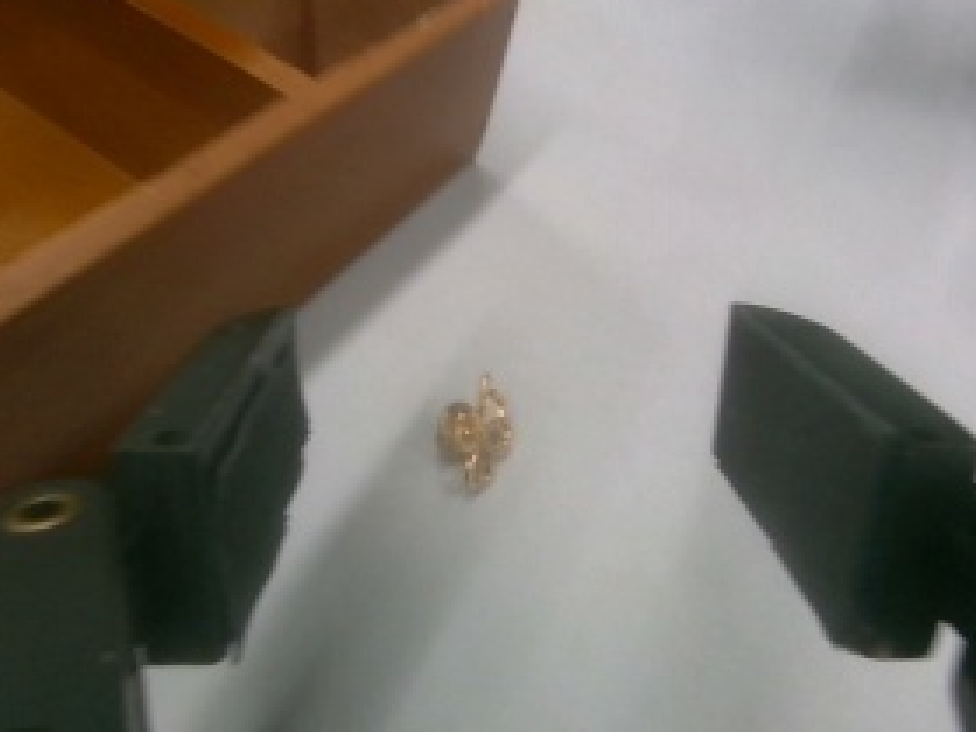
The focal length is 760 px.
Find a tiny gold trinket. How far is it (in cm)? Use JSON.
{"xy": [477, 432], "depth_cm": 14.7}
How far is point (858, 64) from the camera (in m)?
0.279
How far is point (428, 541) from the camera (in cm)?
13.6
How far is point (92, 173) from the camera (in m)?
0.178
